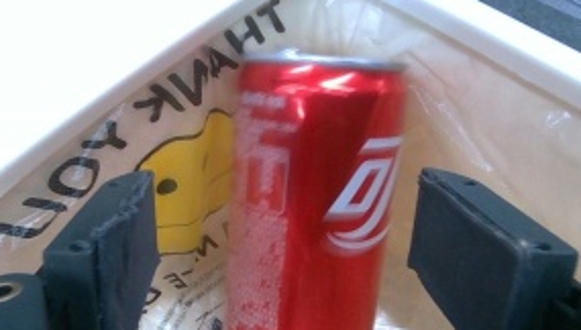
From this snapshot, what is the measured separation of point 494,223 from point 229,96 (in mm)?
106

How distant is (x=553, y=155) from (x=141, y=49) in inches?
4.87

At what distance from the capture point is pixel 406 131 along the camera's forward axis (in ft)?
0.562

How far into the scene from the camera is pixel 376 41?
15.8 cm

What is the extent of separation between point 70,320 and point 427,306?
19.7 cm

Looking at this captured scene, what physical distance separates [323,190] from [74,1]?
13.03 inches

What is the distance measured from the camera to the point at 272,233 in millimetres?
137

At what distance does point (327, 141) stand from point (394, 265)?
0.431 feet

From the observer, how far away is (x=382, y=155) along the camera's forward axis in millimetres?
136

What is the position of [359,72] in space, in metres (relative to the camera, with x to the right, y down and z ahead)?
(0.019, -0.026, 0.128)

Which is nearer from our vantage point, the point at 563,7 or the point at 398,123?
the point at 398,123

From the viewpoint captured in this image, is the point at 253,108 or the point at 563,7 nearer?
the point at 253,108

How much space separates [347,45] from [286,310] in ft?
0.315

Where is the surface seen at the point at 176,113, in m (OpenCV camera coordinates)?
(-0.038, -0.017, 0.145)

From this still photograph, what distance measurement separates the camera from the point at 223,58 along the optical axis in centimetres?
14.8

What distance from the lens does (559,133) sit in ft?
0.439

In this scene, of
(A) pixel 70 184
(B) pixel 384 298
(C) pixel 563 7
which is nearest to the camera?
(A) pixel 70 184

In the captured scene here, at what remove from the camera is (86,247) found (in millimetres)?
66

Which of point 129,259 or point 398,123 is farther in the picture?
point 398,123

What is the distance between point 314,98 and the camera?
0.126 meters

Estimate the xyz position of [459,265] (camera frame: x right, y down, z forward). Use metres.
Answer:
(0.031, 0.019, 0.085)

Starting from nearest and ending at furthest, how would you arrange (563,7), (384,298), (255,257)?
(255,257), (384,298), (563,7)

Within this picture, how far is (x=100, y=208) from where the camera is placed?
0.079 meters
